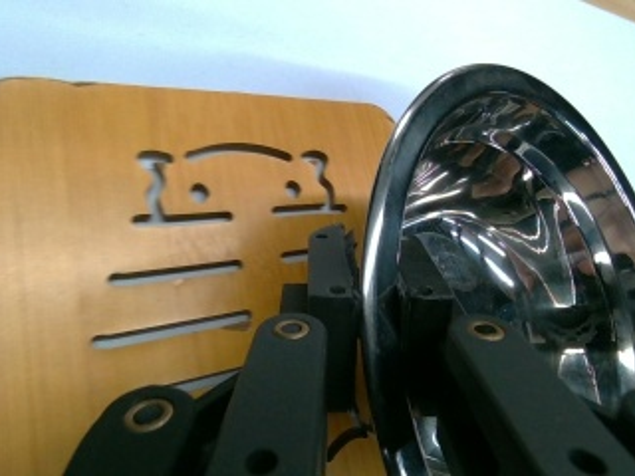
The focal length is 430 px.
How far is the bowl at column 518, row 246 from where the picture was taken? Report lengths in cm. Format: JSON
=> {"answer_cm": 16.3}
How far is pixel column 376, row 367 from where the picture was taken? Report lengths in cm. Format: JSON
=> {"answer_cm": 7.4}
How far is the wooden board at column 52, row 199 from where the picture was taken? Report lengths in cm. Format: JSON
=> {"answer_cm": 11.2}
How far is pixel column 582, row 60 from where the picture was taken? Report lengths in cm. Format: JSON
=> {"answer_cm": 28.0}
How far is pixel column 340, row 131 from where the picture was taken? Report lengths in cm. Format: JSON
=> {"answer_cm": 16.1}
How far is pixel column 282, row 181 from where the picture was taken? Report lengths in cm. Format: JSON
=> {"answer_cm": 14.4}
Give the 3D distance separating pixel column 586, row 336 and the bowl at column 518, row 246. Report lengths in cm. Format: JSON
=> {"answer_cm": 3.8}
